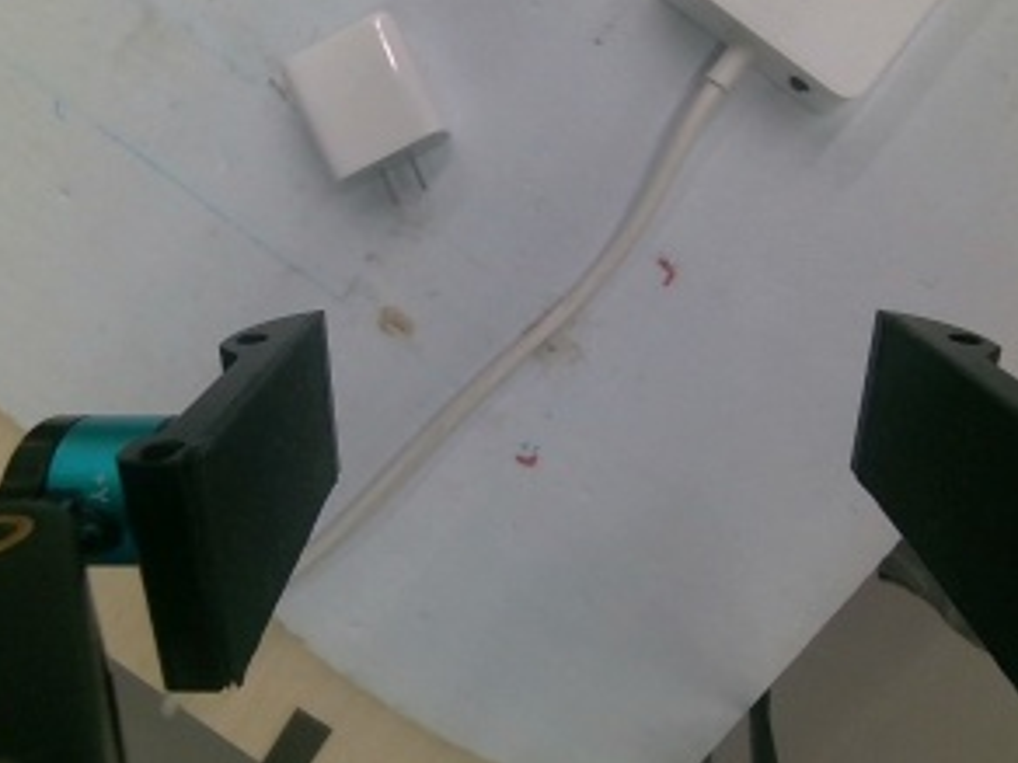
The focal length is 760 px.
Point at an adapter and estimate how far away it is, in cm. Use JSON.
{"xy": [367, 95], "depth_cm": 27.6}
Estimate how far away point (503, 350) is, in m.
0.312
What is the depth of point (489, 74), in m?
0.298
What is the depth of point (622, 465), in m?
0.316
